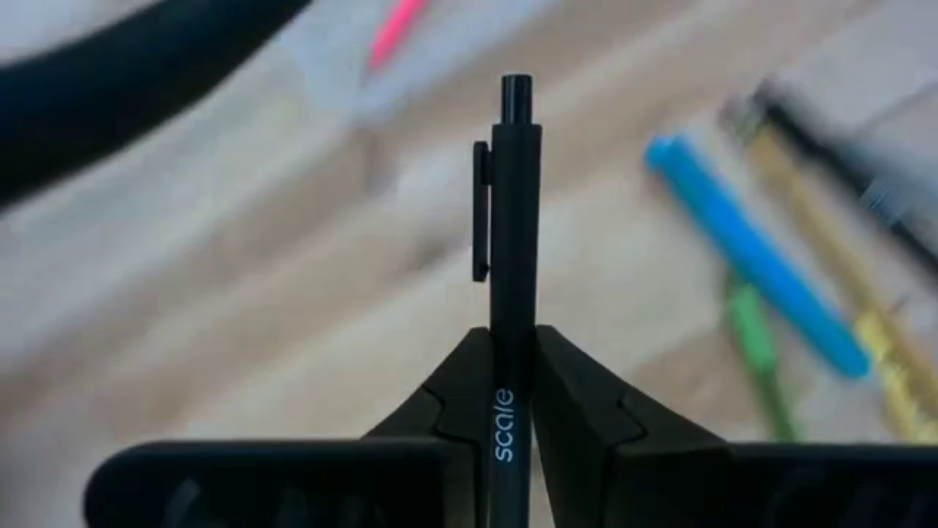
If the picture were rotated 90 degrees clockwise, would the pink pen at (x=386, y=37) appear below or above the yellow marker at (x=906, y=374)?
above

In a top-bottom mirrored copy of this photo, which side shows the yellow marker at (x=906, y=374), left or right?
right

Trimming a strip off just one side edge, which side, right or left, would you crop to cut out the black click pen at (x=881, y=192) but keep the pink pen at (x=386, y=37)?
right

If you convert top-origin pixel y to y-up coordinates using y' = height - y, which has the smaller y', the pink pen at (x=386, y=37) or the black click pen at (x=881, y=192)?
the black click pen

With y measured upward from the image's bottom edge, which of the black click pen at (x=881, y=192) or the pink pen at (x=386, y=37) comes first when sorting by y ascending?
the black click pen

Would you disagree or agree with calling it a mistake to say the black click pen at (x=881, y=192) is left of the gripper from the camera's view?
agree

